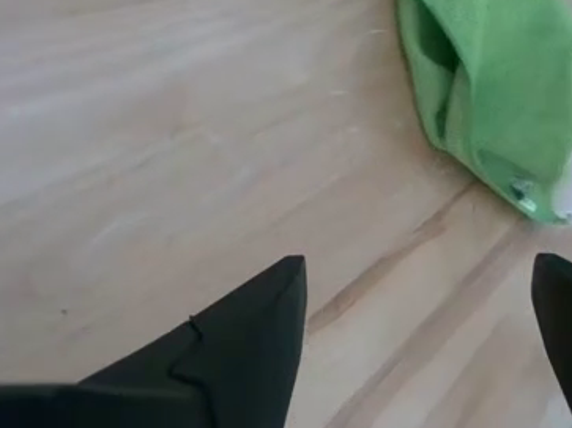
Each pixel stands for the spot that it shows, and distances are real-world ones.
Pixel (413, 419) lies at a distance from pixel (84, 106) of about 21.3 centimeters.
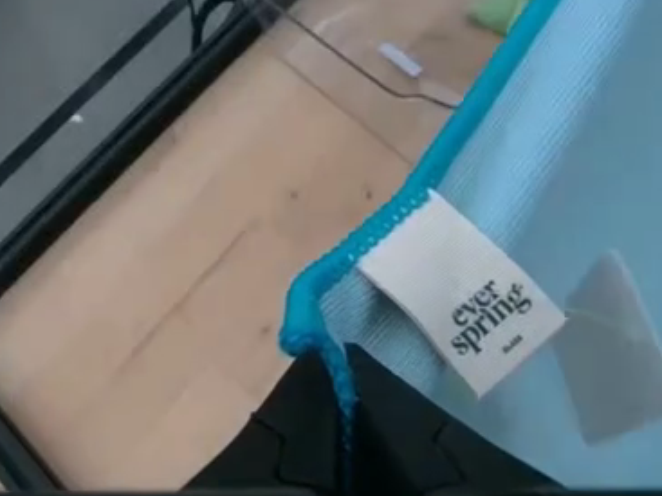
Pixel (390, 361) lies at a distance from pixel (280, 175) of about 31.1 centimeters.
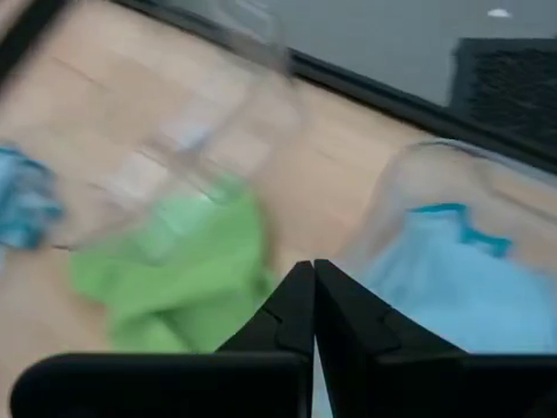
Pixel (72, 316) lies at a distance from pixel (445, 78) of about 45.6 centimeters.
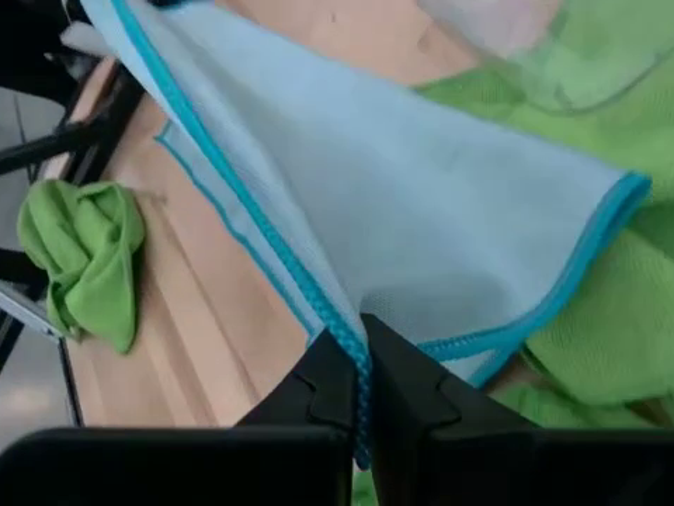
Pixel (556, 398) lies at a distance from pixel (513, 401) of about 1.7 centimeters.
